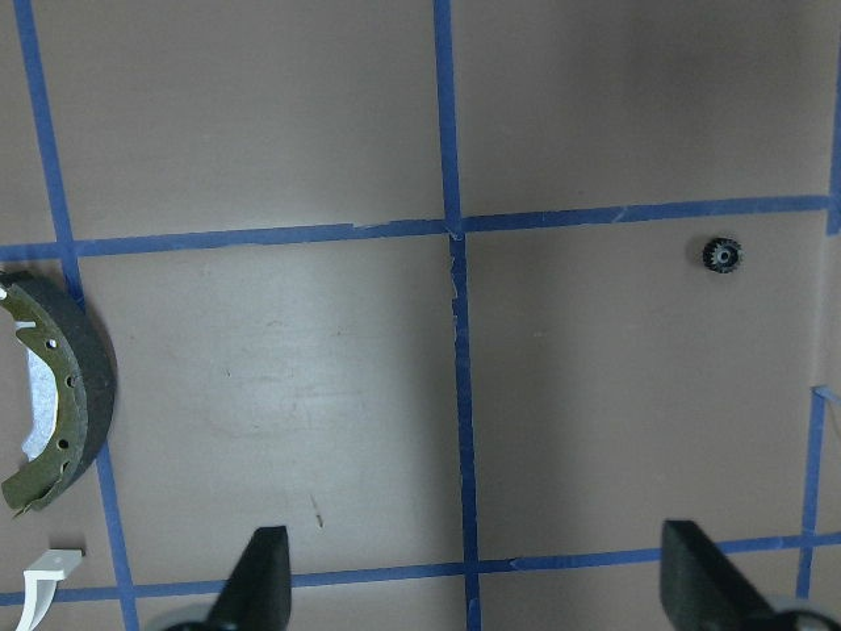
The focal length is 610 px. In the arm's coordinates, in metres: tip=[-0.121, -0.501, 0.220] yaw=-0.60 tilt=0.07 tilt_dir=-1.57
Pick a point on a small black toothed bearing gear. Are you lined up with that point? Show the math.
Small black toothed bearing gear: pixel (723, 253)
Spot straight below the gripper: (430, 343)
Offset right in the image: about 0.186 m
Offset up in the image: about 0.054 m
Image right, in the arm's axes = (cos(yaw), sin(yaw)) = (cos(-0.60), sin(-0.60)) = (0.825, -0.565)
Image up, in the arm's axes = (-sin(yaw), cos(yaw)) = (0.565, 0.825)
Move = offset right * image right + offset up * image up = 0.186 * (0.825, -0.565) + 0.054 * (0.565, 0.825) = (0.184, -0.061) m
Target = tip + move = (-0.121, -0.501) + (0.184, -0.061) = (0.063, -0.562) m
Distance to move = sqrt(0.184^2 + (-0.061)^2) = 0.194 m
Lined up (within 0.02 m)? 0.194 >= 0.02, so no
